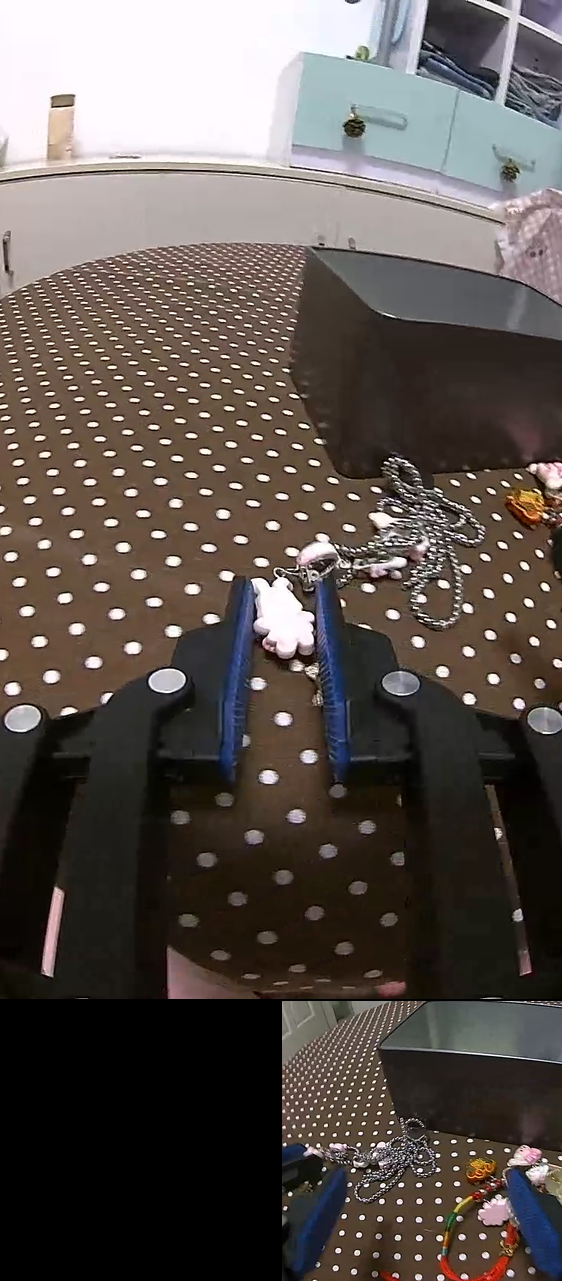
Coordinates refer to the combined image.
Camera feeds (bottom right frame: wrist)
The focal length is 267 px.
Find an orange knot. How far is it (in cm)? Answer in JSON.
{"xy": [481, 1168], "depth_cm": 15.4}
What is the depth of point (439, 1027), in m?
0.18
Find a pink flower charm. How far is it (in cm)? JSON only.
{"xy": [493, 1212], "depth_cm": 12.9}
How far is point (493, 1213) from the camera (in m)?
0.13
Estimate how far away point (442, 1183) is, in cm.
15.9
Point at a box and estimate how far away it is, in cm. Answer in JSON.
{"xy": [492, 1087], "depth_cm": 14.9}
